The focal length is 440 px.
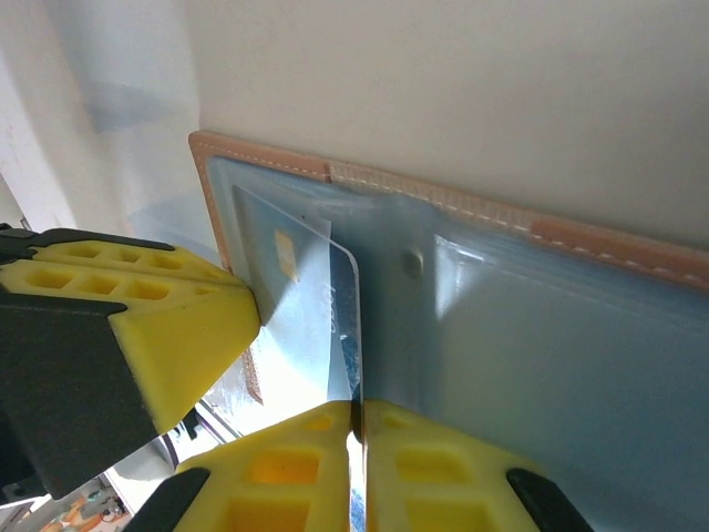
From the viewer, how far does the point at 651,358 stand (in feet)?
0.192

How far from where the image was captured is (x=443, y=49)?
62 millimetres

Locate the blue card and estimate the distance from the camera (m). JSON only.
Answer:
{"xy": [314, 297], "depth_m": 0.109}

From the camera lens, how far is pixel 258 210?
11.3 cm

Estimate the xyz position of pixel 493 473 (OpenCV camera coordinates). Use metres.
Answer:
(0.020, 0.030, 0.062)

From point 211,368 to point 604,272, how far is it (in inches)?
3.99

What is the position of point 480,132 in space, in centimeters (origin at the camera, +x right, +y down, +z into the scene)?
(1.9, -2.0, 6.4)

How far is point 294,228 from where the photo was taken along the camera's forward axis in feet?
0.341

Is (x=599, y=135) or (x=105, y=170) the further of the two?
(x=105, y=170)

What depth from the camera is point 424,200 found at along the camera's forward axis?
7.4 centimetres

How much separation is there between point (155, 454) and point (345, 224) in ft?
2.121

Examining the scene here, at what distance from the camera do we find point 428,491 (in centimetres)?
5.8

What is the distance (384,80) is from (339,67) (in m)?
0.011

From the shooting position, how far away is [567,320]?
0.212 ft

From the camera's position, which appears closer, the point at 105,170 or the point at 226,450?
the point at 226,450

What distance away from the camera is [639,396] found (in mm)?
62

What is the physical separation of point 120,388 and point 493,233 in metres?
0.095

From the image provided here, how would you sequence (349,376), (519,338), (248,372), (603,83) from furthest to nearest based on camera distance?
(248,372)
(349,376)
(519,338)
(603,83)
